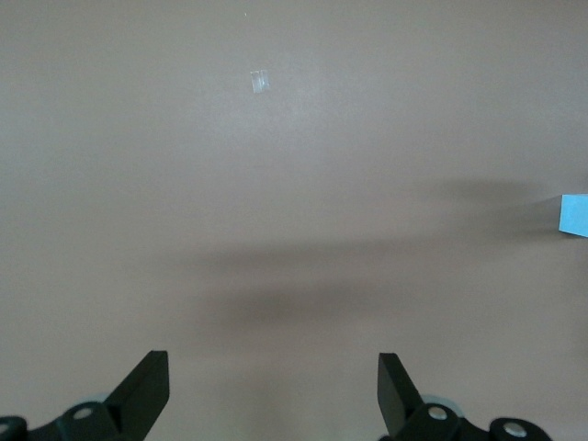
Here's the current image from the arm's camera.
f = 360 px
Which is the closer of the two, point (118,390) or point (450,168)?
Point (118,390)
How far is point (378,174) from me, looking through this camera?
About 53.5 cm
what is distance of point (108,172) to the camera
About 52.7 cm
